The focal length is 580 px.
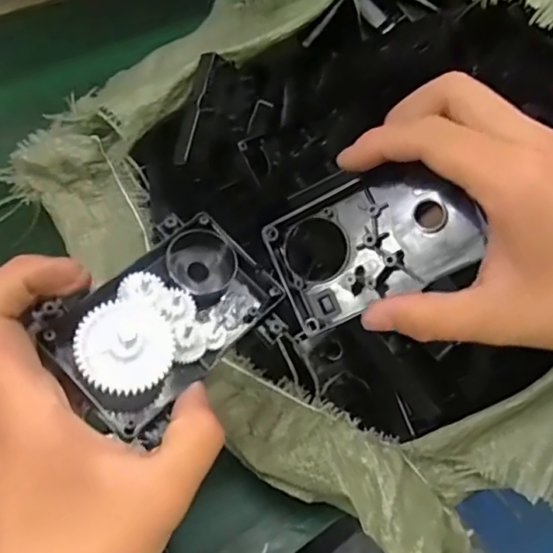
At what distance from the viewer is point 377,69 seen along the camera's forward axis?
50.1 cm

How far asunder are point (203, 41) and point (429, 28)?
230mm

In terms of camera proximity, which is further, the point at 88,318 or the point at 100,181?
the point at 100,181

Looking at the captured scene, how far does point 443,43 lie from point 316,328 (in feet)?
1.004

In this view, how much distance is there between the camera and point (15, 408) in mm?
201

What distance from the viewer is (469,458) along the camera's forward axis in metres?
0.416

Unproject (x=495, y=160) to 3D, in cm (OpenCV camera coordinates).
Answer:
(8.4, -4.5, 22.4)

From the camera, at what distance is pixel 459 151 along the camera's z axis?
0.752 ft

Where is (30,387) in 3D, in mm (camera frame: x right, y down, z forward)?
(-86, 39, 204)

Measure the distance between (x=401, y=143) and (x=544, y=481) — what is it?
0.279 metres

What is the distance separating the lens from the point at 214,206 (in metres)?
0.518

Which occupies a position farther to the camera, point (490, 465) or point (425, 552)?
point (490, 465)

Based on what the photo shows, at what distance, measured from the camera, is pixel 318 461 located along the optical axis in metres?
0.392

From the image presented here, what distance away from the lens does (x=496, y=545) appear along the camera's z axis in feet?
3.838

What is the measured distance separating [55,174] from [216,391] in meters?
0.232

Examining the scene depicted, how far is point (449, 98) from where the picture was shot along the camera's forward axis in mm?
257

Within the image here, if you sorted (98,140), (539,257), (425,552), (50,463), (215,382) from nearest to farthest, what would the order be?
(50,463) < (539,257) < (425,552) < (215,382) < (98,140)

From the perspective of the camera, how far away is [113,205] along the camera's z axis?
1.726ft

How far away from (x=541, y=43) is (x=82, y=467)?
41.9 cm

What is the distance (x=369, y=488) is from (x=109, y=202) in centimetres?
32.7

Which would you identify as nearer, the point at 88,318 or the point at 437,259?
the point at 88,318

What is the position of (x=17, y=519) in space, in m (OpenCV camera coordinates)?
(-0.090, 0.085, 0.202)

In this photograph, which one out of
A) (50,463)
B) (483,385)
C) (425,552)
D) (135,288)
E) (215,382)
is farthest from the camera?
(215,382)
